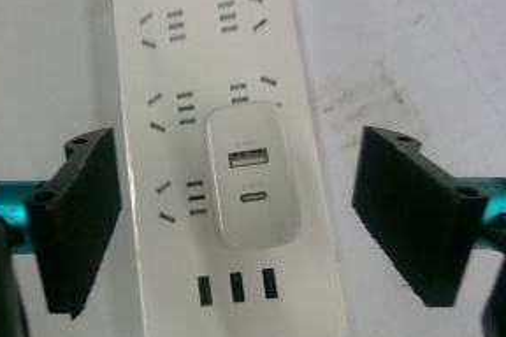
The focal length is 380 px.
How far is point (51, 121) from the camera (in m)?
0.22
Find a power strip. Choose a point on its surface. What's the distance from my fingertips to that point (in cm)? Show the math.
Where the fingertips would meet: at (237, 197), depth ~ 11.2 cm
Power strip: at (239, 302), depth ~ 16.2 cm
Forward = object depth - fingertip depth = 16.2 - 11.2 = 5.0 cm
Right of the fingertips ~ 0.5 cm
Down from the fingertips ~ 4.8 cm
Distance = sqrt(forward**2 + right**2 + down**2) = sqrt(5.0**2 + 0.5**2 + 4.8**2) = 6.9 cm
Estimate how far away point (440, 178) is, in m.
0.08
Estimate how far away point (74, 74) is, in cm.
22.0
